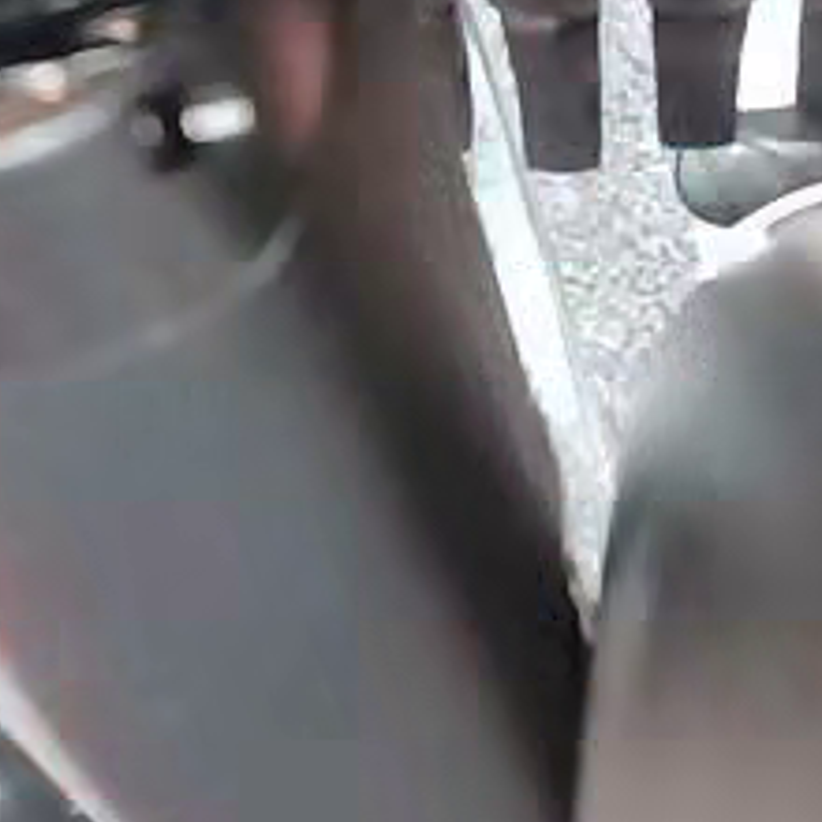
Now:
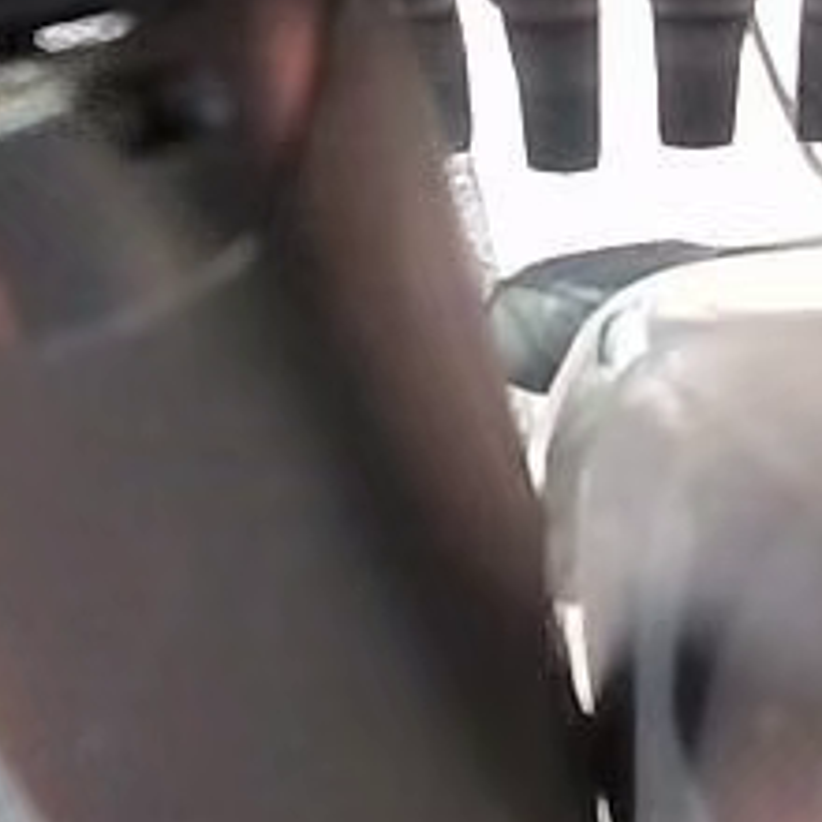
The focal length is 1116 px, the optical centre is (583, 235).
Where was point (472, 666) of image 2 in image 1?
on the gripper
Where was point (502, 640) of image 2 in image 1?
on the gripper
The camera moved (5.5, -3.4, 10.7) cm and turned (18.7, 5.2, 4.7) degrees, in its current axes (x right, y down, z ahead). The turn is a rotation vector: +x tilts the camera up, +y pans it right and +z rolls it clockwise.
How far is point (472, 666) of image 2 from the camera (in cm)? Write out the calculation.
In image 1: it moves with the camera, so can't triangulate
Depth by eye: about 7.9 cm
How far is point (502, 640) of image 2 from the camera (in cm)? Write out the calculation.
In image 1: it moves with the camera, so can't triangulate
Depth by eye: about 8.2 cm
